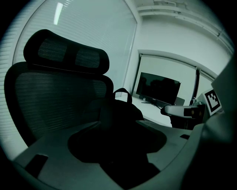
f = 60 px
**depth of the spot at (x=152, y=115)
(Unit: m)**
approx. 0.506 metres

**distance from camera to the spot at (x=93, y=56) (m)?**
approx. 0.227 metres

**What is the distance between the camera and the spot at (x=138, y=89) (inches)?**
approx. 37.1 inches

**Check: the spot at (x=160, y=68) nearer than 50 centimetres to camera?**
no

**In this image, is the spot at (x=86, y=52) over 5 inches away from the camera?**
yes

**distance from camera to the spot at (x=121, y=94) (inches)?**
approx. 39.5 inches

